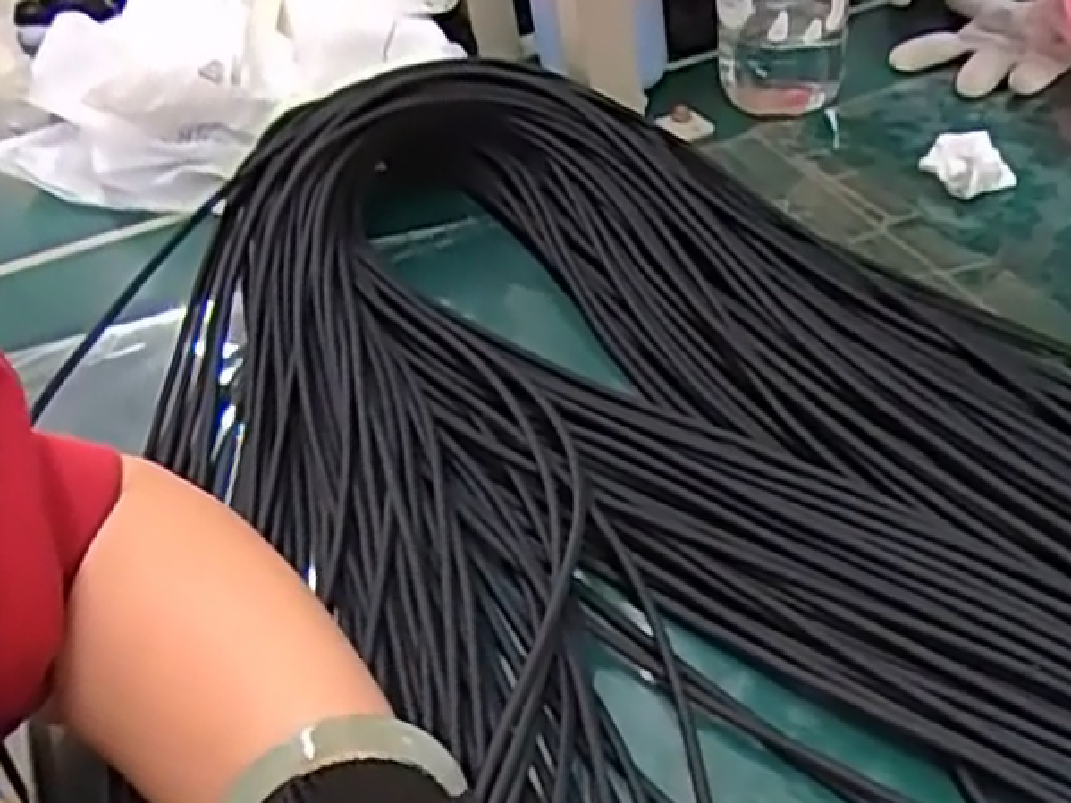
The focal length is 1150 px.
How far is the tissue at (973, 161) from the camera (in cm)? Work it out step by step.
Endpoints: (919, 169), (1012, 169)
Real span ≈ 4.6 cm
Apparent span = 1012 − 919 = 93 px
Depth = focal length × real span / apparent span = 1150 × 4.6 / 93 = 56.9 cm
